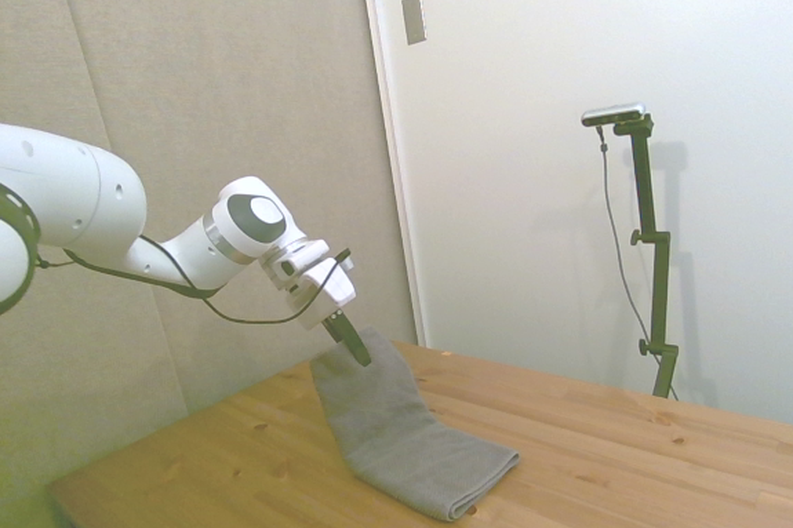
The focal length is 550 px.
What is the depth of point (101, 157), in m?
0.55
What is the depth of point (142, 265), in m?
0.70
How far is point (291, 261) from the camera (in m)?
0.80
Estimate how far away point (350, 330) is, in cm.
88.2
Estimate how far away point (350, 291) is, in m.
0.81
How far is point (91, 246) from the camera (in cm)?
56.3
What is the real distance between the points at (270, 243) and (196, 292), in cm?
13.2
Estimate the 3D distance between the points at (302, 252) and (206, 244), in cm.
13.2
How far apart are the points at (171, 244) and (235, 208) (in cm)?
11.4
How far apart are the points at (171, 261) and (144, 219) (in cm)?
17.6
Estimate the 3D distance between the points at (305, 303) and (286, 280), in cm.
7.0
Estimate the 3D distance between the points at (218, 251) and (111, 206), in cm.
21.8
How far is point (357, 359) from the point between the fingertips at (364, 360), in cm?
1.6
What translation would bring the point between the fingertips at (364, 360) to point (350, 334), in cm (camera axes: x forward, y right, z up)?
-1.6, -2.0, 4.5
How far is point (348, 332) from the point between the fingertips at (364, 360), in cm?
5.6
